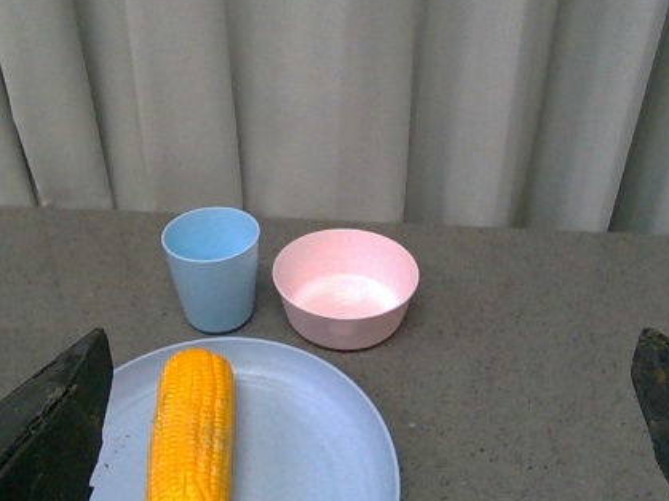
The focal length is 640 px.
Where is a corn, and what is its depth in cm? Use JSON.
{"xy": [192, 458], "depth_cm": 36.6}
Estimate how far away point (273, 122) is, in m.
0.630
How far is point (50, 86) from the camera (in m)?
0.603
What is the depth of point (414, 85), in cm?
62.5
